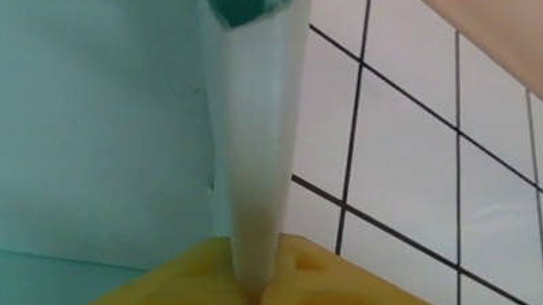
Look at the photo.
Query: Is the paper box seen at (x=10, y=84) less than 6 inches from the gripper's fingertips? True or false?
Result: true
